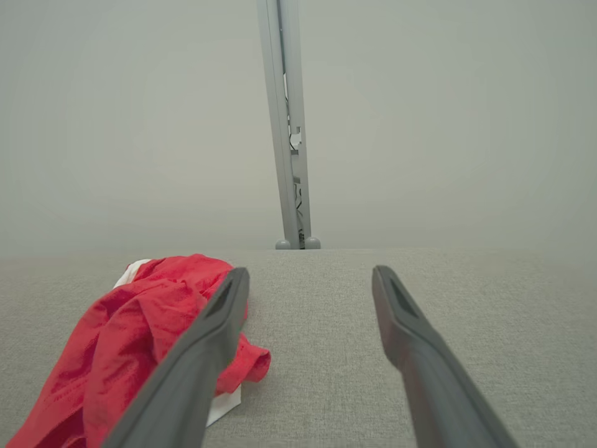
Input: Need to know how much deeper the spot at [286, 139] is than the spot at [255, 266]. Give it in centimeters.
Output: Subtracting the depth of the spot at [255, 266] from that of the spot at [286, 139] gives 26.9 cm.
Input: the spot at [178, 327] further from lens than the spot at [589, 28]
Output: No.
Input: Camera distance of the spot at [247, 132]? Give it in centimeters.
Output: The depth of the spot at [247, 132] is 67.7 cm.
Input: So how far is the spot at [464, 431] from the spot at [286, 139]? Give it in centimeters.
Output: The actual distance between the spot at [464, 431] and the spot at [286, 139] is close to 67.0 cm.
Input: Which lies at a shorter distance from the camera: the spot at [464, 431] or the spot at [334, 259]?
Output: Of the spot at [334, 259] and the spot at [464, 431], the one nearer the lens is the spot at [464, 431].
